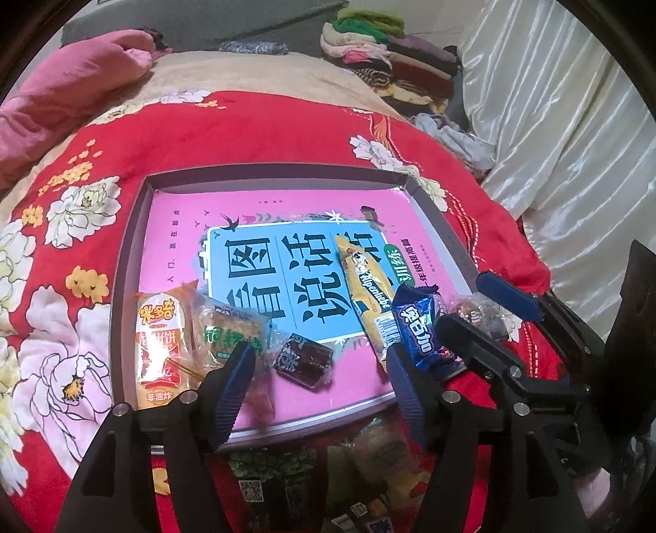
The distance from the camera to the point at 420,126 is 121.6 cm.
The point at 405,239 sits 25.6 cm from the camera.
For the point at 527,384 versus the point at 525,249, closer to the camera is the point at 527,384.
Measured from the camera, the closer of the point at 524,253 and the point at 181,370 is the point at 181,370.
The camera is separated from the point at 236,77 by 53.7 cm.
